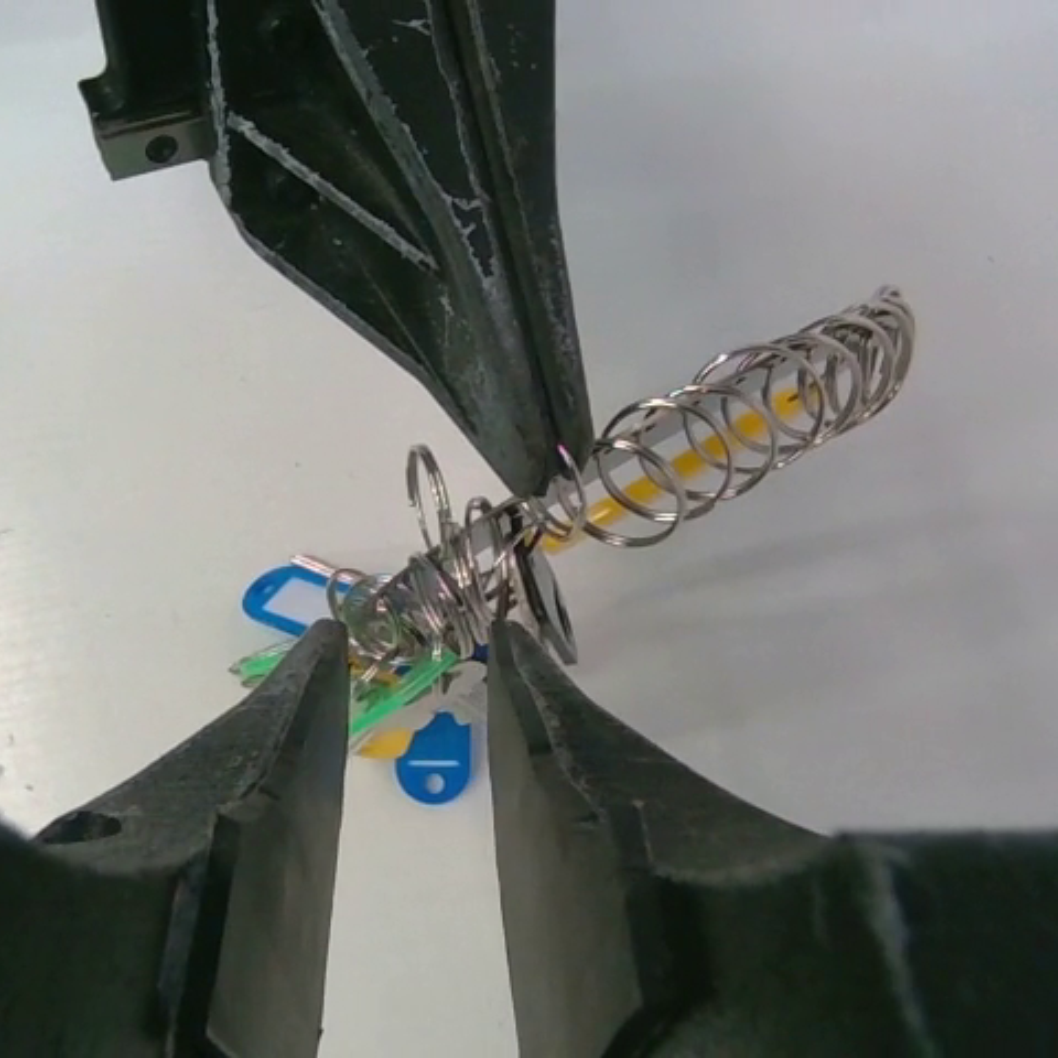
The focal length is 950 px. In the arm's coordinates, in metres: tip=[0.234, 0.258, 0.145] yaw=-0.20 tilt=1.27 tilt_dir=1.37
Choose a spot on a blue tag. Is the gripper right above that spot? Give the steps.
Blue tag: pixel (435, 765)
Where the gripper would land: (414, 656)
Error right in the image ~ 0.008 m
Error up in the image ~ -0.001 m
Image right, in the arm's axes = (cos(yaw), sin(yaw)) = (cos(-0.20), sin(-0.20)) = (0.980, -0.199)
Image up, in the arm's axes = (-sin(yaw), cos(yaw)) = (0.199, 0.980)
Move = error right * image right + error up * image up = 0.008 * (0.980, -0.199) + (-0.001) * (0.199, 0.980) = (0.008, -0.003) m
Goal = tip + move = (0.234, 0.258) + (0.008, -0.003) = (0.242, 0.255) m
Distance to move = sqrt(0.008**2 + (-0.003)**2) = 0.009 m
Lined up (within 0.02 m)? 0.009 < 0.02, so yes
